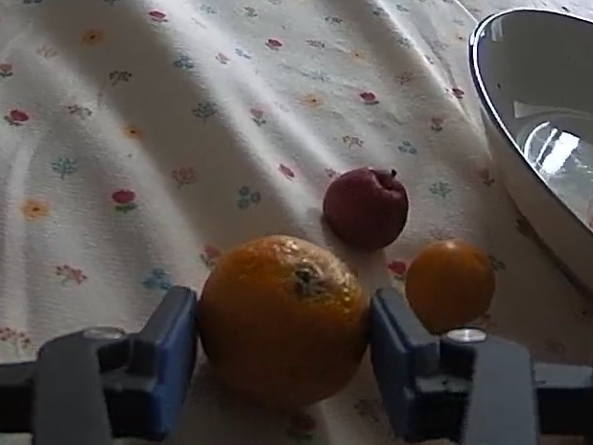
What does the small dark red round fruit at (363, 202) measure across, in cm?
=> 2.5 centimeters
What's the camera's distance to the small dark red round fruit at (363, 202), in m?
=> 0.206 meters
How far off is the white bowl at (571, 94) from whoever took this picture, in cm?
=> 31.3 centimeters
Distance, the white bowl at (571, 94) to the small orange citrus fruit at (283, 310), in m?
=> 0.230 meters
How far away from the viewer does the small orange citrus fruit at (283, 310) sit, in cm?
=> 13.2 centimeters
